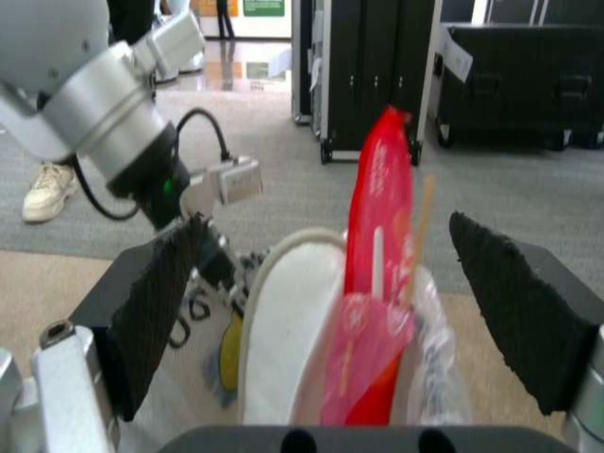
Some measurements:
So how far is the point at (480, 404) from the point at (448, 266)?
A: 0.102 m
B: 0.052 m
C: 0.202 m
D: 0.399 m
D
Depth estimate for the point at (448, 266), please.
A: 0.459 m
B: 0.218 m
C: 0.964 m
C
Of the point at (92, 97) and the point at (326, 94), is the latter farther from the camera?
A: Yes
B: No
A
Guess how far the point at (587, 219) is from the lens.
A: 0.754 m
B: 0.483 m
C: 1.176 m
C
